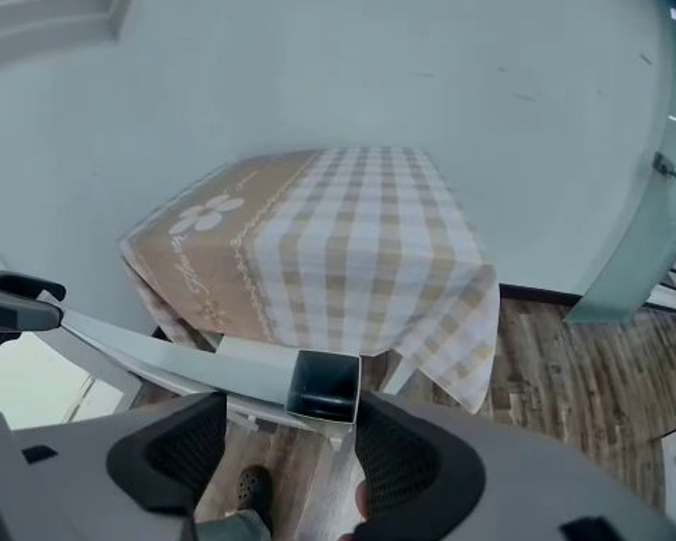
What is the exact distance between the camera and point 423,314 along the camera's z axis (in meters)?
0.353

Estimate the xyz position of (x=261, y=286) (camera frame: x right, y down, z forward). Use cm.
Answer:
(-13.6, 2.8, 36.1)

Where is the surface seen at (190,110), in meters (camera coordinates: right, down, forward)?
(-0.605, -0.737, 0.688)

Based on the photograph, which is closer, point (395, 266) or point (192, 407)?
point (192, 407)

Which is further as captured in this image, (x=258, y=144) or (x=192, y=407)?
(x=258, y=144)

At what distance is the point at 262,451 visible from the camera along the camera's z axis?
616 millimetres

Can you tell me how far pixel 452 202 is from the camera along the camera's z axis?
1.263ft

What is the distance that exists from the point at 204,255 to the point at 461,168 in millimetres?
908

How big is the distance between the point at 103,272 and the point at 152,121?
793 millimetres

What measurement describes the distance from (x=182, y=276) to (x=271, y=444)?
0.717 meters

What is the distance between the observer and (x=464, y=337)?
0.330 meters

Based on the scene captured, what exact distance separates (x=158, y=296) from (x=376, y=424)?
69.1 cm

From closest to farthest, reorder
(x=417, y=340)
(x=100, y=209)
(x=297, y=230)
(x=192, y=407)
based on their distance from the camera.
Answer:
(x=192, y=407) < (x=297, y=230) < (x=417, y=340) < (x=100, y=209)

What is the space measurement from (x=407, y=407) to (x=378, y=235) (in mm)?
258

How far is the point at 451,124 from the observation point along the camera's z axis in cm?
67.3

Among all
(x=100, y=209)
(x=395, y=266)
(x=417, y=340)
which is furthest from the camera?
(x=100, y=209)

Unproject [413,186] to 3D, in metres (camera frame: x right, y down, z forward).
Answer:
(0.160, -0.174, 0.439)

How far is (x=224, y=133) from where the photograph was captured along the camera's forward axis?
0.758 meters

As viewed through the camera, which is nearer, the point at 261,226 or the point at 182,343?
the point at 261,226

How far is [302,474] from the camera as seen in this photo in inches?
22.40

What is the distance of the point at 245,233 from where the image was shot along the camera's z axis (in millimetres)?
330

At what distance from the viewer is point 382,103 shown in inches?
26.12

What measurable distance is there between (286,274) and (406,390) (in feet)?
2.575
